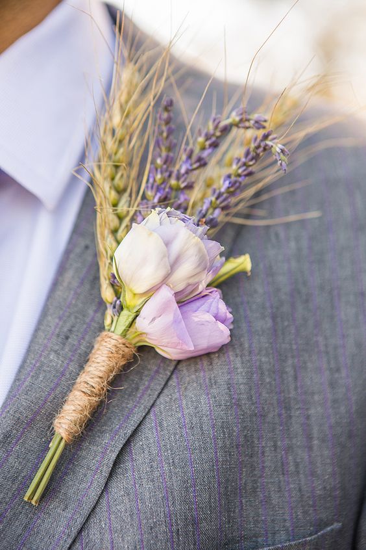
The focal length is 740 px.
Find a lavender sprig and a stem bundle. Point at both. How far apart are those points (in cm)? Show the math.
Lavender sprig: at (198, 158), depth ≈ 24.5 cm
Stem bundle: at (82, 403), depth ≈ 22.9 cm
Gap in the image plane ≈ 8.6 cm
Depth gap = 24.5 − 22.9 = 1.6 cm
Distance = √(gap in the image plane² + depth gap²) = √(8.6² + 1.6²) = 8.7 cm
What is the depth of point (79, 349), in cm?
25.1
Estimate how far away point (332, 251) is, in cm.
29.7
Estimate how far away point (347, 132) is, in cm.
33.1
